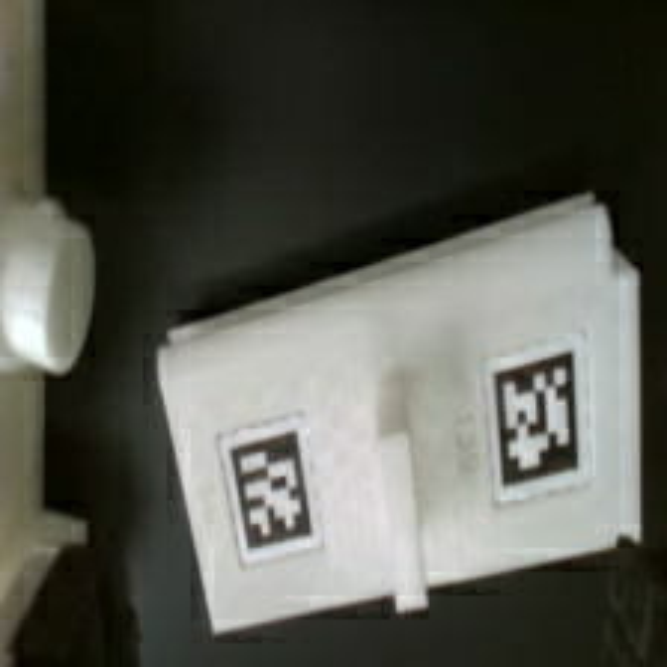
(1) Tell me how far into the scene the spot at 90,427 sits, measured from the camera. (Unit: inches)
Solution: About 5.9 inches.
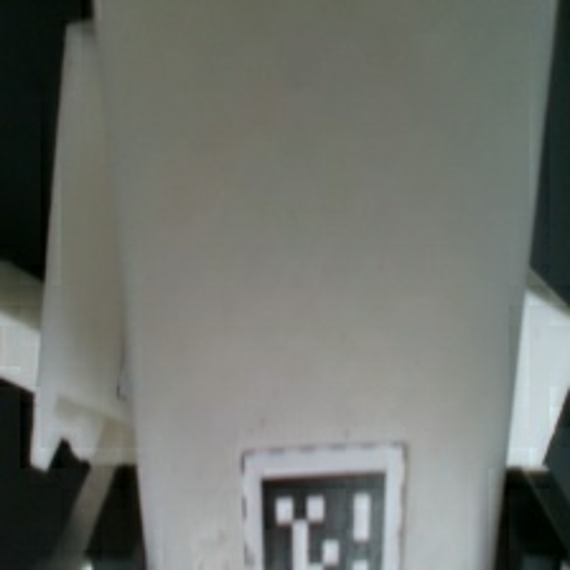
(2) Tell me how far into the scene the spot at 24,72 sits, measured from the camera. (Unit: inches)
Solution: About 8.1 inches.
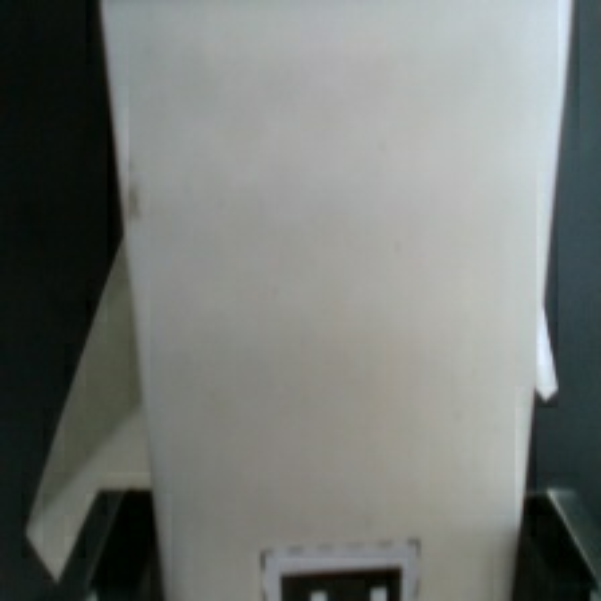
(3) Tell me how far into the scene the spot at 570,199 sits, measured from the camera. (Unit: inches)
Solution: About 10.5 inches.
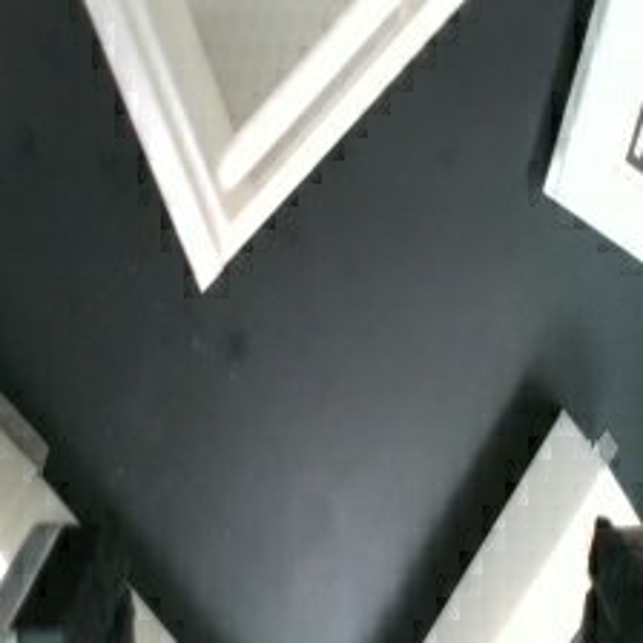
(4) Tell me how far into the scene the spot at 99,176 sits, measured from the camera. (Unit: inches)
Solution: About 6.5 inches.
